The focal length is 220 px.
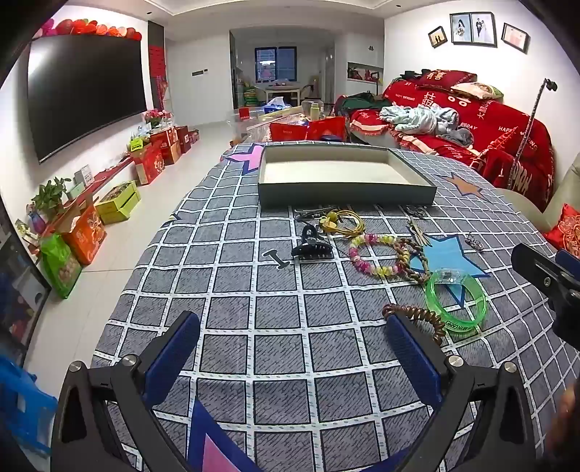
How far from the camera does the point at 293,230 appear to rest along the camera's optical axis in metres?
0.27

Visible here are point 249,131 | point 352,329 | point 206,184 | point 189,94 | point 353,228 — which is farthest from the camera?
point 189,94

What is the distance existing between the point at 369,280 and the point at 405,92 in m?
2.95

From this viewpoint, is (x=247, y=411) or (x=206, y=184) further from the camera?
(x=206, y=184)

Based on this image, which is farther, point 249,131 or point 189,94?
point 189,94

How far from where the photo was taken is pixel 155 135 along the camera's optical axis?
1939 mm

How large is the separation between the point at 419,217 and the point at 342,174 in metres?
0.17

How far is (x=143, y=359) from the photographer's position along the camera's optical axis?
0.206 ft

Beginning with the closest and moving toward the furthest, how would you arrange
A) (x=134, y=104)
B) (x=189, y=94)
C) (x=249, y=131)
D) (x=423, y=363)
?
(x=423, y=363) < (x=249, y=131) < (x=134, y=104) < (x=189, y=94)

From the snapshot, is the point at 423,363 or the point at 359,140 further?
the point at 359,140

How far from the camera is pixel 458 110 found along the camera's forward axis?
50.29 inches

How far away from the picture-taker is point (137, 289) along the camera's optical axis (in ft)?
0.64

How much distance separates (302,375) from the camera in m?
0.14

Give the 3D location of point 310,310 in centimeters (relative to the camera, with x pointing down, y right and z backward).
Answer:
(5.3, 1.5, -18.5)

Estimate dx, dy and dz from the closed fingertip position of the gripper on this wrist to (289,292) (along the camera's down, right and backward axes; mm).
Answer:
(4, -3, -70)

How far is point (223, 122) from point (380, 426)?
4.88 meters

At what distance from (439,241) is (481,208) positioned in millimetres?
220

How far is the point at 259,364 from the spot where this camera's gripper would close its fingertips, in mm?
59

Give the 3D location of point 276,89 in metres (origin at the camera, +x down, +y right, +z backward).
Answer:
(-4.148, -0.424, -4.764)

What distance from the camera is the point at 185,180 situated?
5.908 feet

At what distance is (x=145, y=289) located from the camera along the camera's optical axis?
0.20 m

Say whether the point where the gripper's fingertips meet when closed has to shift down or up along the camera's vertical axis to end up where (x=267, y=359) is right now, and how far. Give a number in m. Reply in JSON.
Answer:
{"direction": "down", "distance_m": 0.048}

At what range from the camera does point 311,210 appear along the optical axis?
29.3cm

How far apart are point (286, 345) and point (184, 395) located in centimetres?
8.9

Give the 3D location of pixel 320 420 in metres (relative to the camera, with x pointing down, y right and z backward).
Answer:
(0.113, 0.018, -0.115)

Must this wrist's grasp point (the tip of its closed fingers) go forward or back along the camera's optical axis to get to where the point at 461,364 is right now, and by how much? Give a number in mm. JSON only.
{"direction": "back", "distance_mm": 74}

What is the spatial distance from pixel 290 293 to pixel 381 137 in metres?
2.03
